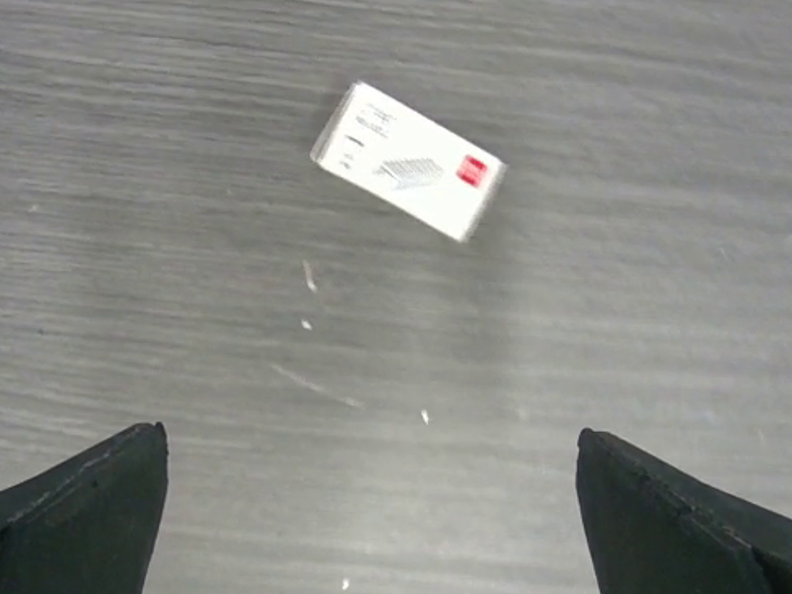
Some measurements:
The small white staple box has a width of 0.030 metres.
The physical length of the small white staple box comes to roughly 0.059 metres.
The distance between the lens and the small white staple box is 0.234 metres.
